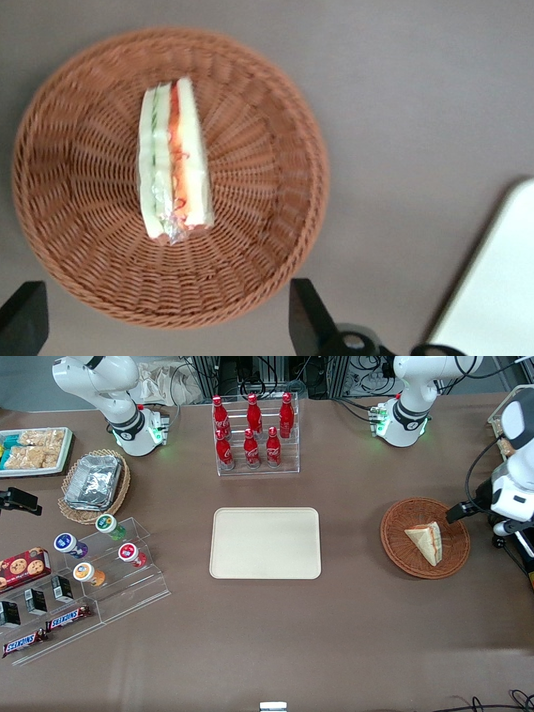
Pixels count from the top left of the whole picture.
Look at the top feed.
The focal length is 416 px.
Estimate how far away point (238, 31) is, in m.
0.411
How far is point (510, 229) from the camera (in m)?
0.457
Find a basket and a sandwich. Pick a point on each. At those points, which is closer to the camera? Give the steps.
Basket: at (81, 197), depth ≈ 42.8 cm
Sandwich: at (174, 159), depth ≈ 35.0 cm
Comparison: 35.0 < 42.8
Closer: sandwich
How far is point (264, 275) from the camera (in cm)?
41.4
